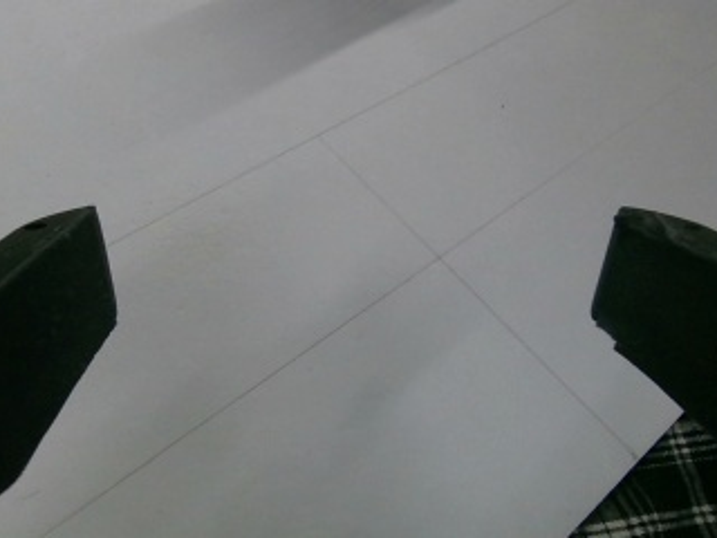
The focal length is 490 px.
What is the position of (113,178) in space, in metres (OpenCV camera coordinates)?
(-0.122, -0.045, 0.232)

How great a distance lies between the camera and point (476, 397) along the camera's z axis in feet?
0.639

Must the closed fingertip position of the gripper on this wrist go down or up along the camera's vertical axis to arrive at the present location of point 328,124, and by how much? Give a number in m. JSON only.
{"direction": "up", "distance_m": 0.073}

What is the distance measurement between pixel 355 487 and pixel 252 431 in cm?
4.3

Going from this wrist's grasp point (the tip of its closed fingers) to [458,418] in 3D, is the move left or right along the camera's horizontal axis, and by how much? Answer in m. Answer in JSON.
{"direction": "right", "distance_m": 0.041}

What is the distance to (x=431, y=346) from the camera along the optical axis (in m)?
0.204

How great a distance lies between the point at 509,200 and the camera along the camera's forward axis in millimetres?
245

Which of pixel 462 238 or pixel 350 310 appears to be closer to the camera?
pixel 350 310

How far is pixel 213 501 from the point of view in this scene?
167mm

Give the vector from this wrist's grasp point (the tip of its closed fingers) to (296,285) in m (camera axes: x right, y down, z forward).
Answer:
(-0.024, 0.012, 0.104)

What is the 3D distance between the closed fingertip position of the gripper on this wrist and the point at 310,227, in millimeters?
122

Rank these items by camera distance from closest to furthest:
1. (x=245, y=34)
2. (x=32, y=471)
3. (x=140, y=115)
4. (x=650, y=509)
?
(x=32, y=471) → (x=650, y=509) → (x=140, y=115) → (x=245, y=34)

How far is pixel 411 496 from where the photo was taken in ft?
0.572

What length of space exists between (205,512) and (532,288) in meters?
0.161

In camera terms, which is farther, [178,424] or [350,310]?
[350,310]

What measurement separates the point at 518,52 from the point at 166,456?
0.956ft

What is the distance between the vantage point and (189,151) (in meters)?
0.245

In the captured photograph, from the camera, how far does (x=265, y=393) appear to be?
187mm

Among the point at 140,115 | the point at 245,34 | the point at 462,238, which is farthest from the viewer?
the point at 245,34

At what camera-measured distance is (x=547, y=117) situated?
0.276m

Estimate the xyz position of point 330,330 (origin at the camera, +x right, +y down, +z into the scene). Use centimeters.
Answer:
(-1.2, 2.6, 20.3)

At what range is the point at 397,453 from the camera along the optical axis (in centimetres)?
18.1

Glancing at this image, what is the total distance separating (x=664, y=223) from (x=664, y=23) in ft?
1.063

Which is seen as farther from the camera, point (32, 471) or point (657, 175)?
point (657, 175)

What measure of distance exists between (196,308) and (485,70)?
21.6cm

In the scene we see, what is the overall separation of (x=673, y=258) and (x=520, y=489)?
0.431 ft

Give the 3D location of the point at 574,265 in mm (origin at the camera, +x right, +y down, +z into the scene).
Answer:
(98, -2, 230)
